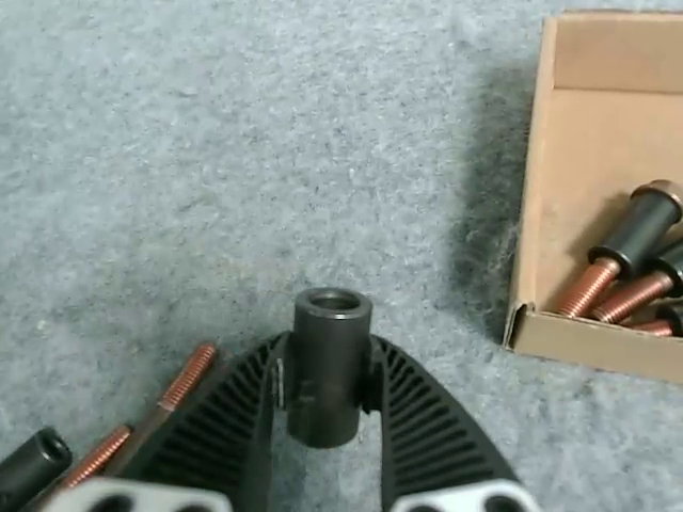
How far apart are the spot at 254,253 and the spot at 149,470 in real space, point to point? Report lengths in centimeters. 14.3 cm
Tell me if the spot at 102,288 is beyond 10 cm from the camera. yes
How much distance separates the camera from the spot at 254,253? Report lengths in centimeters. 21.5 cm
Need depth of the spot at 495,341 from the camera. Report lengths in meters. 0.177 m
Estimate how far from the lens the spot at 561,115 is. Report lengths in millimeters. 231 mm
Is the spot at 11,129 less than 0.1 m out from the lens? no
